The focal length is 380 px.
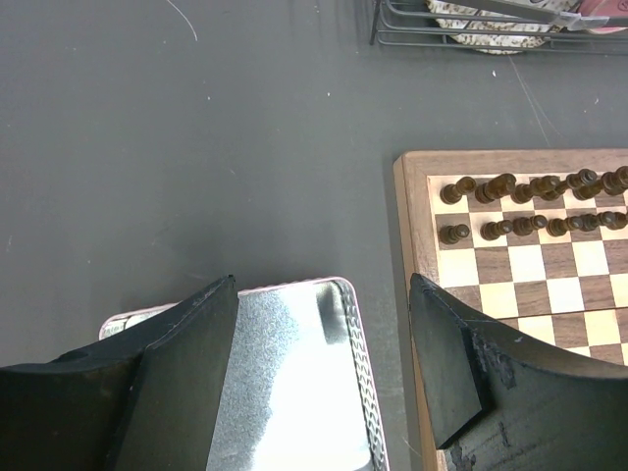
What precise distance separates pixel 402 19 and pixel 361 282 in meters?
0.248

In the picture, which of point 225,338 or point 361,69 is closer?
point 225,338

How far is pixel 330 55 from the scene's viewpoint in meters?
0.351

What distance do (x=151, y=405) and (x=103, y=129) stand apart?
30.0 centimetres

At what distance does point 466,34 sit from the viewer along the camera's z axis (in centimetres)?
34.3

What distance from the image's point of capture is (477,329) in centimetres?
9.1

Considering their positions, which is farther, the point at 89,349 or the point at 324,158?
the point at 324,158

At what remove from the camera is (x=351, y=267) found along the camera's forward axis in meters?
0.322

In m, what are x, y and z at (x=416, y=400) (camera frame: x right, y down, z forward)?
(0.079, 0.134, 0.310)

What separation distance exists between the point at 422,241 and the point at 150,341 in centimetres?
25.5

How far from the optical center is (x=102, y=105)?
0.315 meters

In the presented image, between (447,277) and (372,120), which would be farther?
(372,120)

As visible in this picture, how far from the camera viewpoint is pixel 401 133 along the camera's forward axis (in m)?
0.348

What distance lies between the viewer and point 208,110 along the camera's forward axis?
32.6 cm

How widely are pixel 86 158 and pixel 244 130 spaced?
128mm

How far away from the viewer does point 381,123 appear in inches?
13.68

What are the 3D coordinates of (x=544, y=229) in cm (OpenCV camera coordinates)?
(19.3, -0.6, 32.6)

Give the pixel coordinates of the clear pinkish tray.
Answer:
(294, 383)
